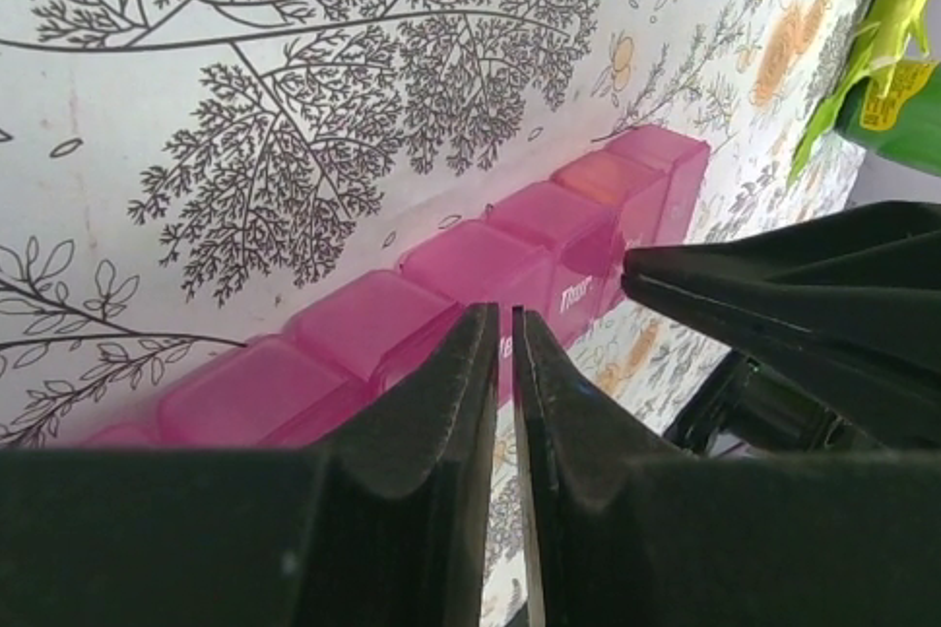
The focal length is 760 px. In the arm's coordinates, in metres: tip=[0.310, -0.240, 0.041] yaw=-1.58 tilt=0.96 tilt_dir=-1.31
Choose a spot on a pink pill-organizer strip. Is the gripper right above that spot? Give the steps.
Pink pill-organizer strip: pixel (548, 251)
Going straight down, the gripper lands at: (438, 288)
Gap right in the picture ≈ 0.023 m
Gap up in the picture ≈ 0.000 m
Picture right, in the arm's axes = (cos(yaw), sin(yaw)) = (cos(-1.58), sin(-1.58)) = (-0.009, -1.000)
Picture up, in the arm's axes = (-sin(yaw), cos(yaw)) = (1.000, -0.009)
Move = gap right × picture right + gap up × picture up = 0.023 × (-0.009, -1.000) + 0.000 × (1.000, -0.009) = (0.000, -0.023) m
Target = tip + move = (0.310, -0.240) + (0.000, -0.023) = (0.310, -0.263) m
Length of the move = √(0.000² + (-0.023)²) = 0.023 m
Lined up (within 0.02 m)? 0.023 ≥ 0.02, so no
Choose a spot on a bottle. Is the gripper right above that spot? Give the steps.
Bottle: pixel (940, 111)
Going straight down, the gripper lands at: (438, 288)
Gap right in the picture ≈ 0.400 m
Gap up in the picture ≈ -0.116 m, after correcting for the viewing angle (in raw pixels, the point is above the landing spot)
Picture right, in the arm's axes = (cos(yaw), sin(yaw)) = (cos(-1.58), sin(-1.58)) = (-0.009, -1.000)
Picture up, in the arm's axes = (-sin(yaw), cos(yaw)) = (1.000, -0.009)
Move = gap right × picture right + gap up × picture up = 0.400 × (-0.009, -1.000) + (-0.116) × (1.000, -0.009) = (-0.120, -0.399) m
Target = tip + move = (0.310, -0.240) + (-0.120, -0.399) = (0.190, -0.639) m
Length of the move = √((-0.120)² + (-0.399)²) = 0.417 m
Lined up (within 0.02 m)? 0.417 ≥ 0.02, so no
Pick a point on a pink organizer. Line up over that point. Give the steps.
Pink organizer: pixel (379, 325)
Going straight down, the gripper lands at: (438, 288)
Gap right in the picture ≈ -0.020 m
Gap up in the picture ≈ 0.008 m, after correcting for the viewing angle (in raw pixels, the point is below the landing spot)
Picture right, in the arm's axes = (cos(yaw), sin(yaw)) = (cos(-1.58), sin(-1.58)) = (-0.009, -1.000)
Picture up, in the arm's axes = (-sin(yaw), cos(yaw)) = (1.000, -0.009)
Move = gap right × picture right + gap up × picture up = -0.020 × (-0.009, -1.000) + 0.008 × (1.000, -0.009) = (0.008, 0.020) m
Target = tip + move = (0.310, -0.240) + (0.008, 0.020) = (0.318, -0.220) m
Length of the move = √(0.008² + 0.020²) = 0.022 m
Already lined up (within 0.02 m)? 0.022 ≥ 0.02, so no
